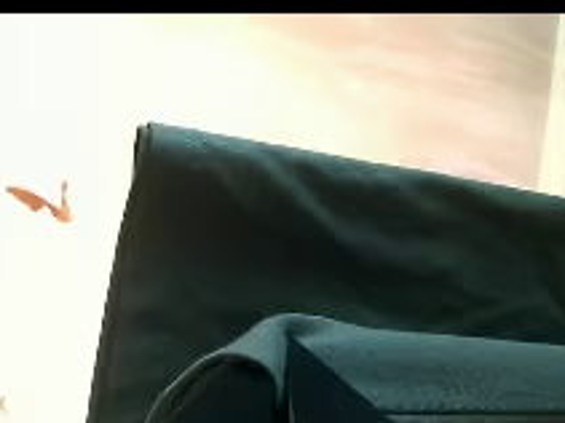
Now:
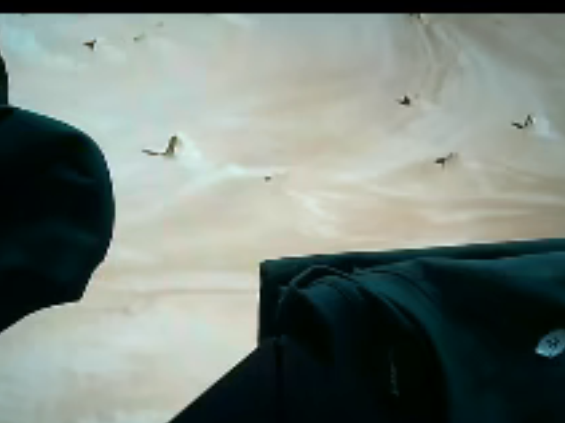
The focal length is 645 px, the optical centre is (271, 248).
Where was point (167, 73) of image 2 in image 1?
out of view
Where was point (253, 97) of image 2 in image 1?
out of view
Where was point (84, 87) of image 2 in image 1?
out of view
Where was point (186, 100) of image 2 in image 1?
out of view
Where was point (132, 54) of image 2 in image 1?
out of view
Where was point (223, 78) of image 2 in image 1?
out of view
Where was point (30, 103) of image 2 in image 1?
out of view
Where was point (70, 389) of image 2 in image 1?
out of view
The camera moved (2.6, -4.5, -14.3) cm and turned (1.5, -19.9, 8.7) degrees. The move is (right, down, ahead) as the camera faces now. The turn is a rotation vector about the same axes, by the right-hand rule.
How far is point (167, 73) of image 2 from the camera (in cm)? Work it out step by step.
Match in image 1: out of view, so can't triangulate
Estimated depth ≈ 43.0 cm
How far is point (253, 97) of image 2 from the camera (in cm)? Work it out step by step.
Match in image 1: out of view, so can't triangulate
Estimated depth ≈ 43.0 cm
